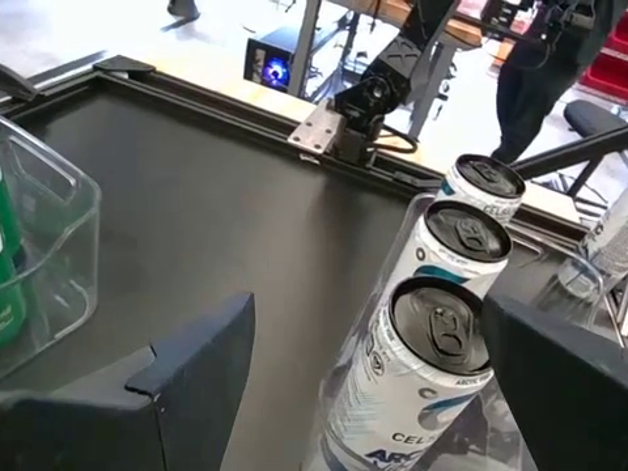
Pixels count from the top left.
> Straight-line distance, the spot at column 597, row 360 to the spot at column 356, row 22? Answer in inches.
115.0 inches
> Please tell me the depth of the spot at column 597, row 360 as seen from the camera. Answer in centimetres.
6.7 centimetres
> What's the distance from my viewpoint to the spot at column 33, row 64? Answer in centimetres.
219.3 centimetres
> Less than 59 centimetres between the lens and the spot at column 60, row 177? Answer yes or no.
yes
